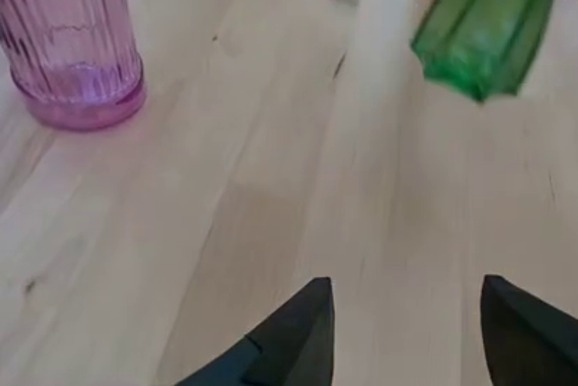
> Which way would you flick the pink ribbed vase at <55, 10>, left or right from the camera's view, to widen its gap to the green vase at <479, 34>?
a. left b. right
a.
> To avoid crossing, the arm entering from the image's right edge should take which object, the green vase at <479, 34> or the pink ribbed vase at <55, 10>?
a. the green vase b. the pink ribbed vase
a.
